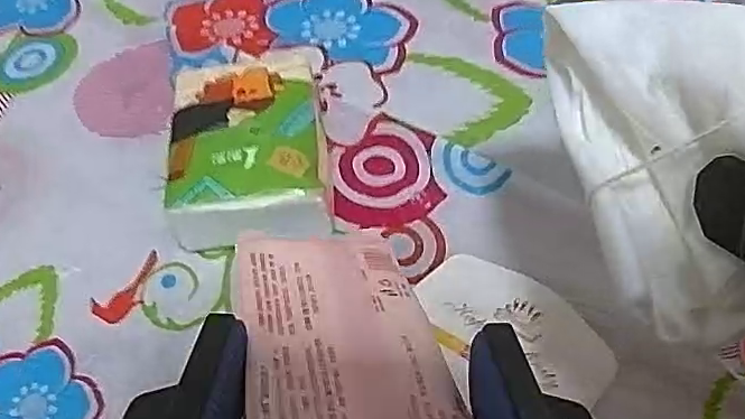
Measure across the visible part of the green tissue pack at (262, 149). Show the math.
Actual span ≈ 5.4 cm
Opposite edges: (166, 157), (325, 145)
Span in pixels = √((325 - 166)² + (157 - 145)²) = 159 px
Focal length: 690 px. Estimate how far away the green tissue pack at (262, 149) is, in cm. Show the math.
Distance from the camera = focal length · actual span / span in pixels = 690 · 5.4 / 159 = 23.4 cm
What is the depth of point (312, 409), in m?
0.112
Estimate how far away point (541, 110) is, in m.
0.277
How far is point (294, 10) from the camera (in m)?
0.333
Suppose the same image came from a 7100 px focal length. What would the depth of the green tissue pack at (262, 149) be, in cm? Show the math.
Distance from the camera = focal length · actual span / span in pixels = 7100 · 5.4 / 159 = 241.1 cm
